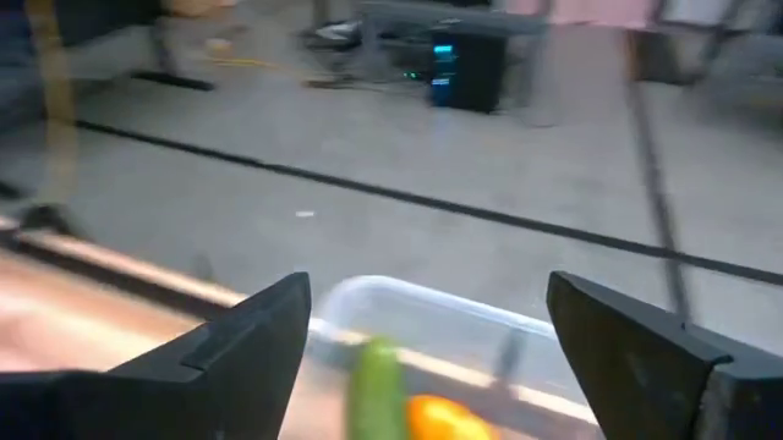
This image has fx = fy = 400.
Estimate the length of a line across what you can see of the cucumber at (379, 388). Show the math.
True size ≈ 4.0 cm
Opposite edges: (349, 388), (404, 388)
Size in the image = 404 − 349 = 55 px
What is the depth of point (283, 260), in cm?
168.2
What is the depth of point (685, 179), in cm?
219.0
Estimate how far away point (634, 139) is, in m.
2.505
